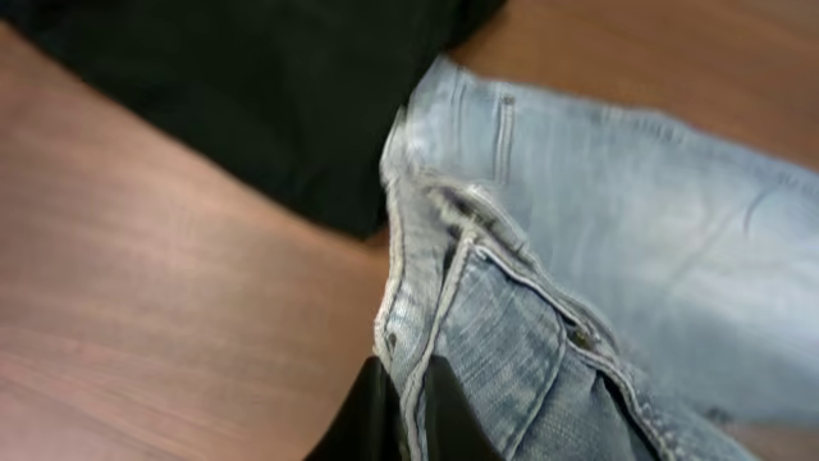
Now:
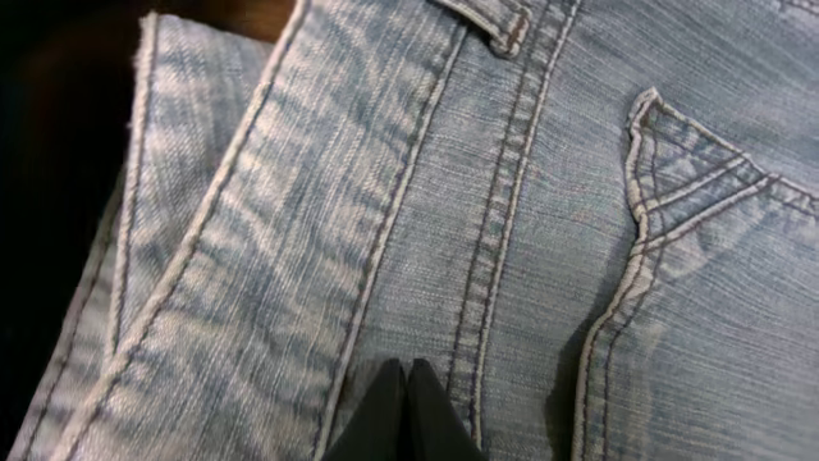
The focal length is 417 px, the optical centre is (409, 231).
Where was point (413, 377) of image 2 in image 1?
on the gripper
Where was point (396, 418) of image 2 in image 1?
on the gripper
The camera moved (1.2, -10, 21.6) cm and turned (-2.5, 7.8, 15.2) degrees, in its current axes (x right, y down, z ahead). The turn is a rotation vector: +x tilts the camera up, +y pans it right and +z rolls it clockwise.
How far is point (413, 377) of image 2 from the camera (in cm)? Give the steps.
Match in image 1: it moves with the camera, so can't triangulate
Depth ≈ 8.1 cm
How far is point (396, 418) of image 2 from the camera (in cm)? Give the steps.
Match in image 1: it moves with the camera, so can't triangulate
Depth ≈ 6.8 cm
